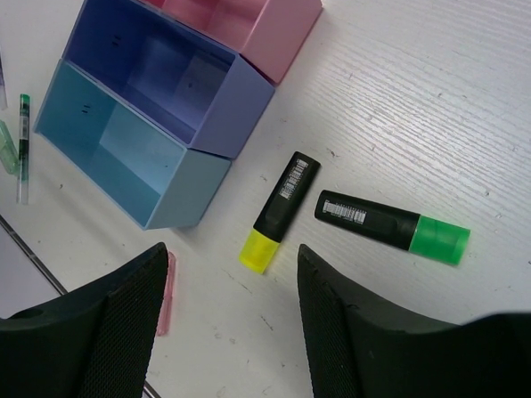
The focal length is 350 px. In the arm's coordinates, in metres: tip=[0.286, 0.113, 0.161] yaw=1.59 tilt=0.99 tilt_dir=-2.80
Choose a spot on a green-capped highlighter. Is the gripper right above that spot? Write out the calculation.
Green-capped highlighter: at (393, 225)
Going straight down, the gripper lands at: (319, 239)
Gap right in the picture ≈ 0.057 m
Gap up in the picture ≈ 0.011 m
Picture right, in the arm's axes = (cos(yaw), sin(yaw)) = (cos(1.59), sin(1.59)) = (-0.019, 1.000)
Picture up, in the arm's axes = (-sin(yaw), cos(yaw)) = (-1.000, -0.019)
Move = gap right · picture right + gap up · picture up = 0.057 · (-0.019, 1.000) + 0.011 · (-1.000, -0.019) = (-0.012, 0.057) m
Target = tip + move = (0.286, 0.113) + (-0.012, 0.057) = (0.274, 0.170) m
Distance to move = √((-0.012)² + 0.057²) = 0.058 m
Lined up (within 0.02 m)? 0.058 ≥ 0.02, so no
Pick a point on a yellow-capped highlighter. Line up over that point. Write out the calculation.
Yellow-capped highlighter: at (281, 210)
Going straight down, the gripper lands at: (319, 239)
Gap right in the picture ≈ -0.028 m
Gap up in the picture ≈ 0.023 m
Picture right, in the arm's axes = (cos(yaw), sin(yaw)) = (cos(1.59), sin(1.59)) = (-0.019, 1.000)
Picture up, in the arm's axes = (-sin(yaw), cos(yaw)) = (-1.000, -0.019)
Move = gap right · picture right + gap up · picture up = -0.028 · (-0.019, 1.000) + 0.023 · (-1.000, -0.019) = (-0.022, -0.028) m
Target = tip + move = (0.286, 0.113) + (-0.022, -0.028) = (0.264, 0.085) m
Distance to move = √((-0.022)² + (-0.028)²) = 0.036 m
Lined up to begin with (within 0.02 m)? 0.036 ≥ 0.02, so no
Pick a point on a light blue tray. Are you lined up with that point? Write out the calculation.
Light blue tray: at (113, 141)
Going straight down, the gripper lands at: (319, 239)
Gap right in the picture ≈ -0.225 m
Gap up in the picture ≈ 0.101 m
Picture right, in the arm's axes = (cos(yaw), sin(yaw)) = (cos(1.59), sin(1.59)) = (-0.019, 1.000)
Picture up, in the arm's axes = (-sin(yaw), cos(yaw)) = (-1.000, -0.019)
Move = gap right · picture right + gap up · picture up = -0.225 · (-0.019, 1.000) + 0.101 · (-1.000, -0.019) = (-0.097, -0.227) m
Target = tip + move = (0.286, 0.113) + (-0.097, -0.227) = (0.189, -0.114) m
Distance to move = √((-0.097)² + (-0.227)²) = 0.247 m
Lined up (within 0.02 m)? 0.247 ≥ 0.02, so no
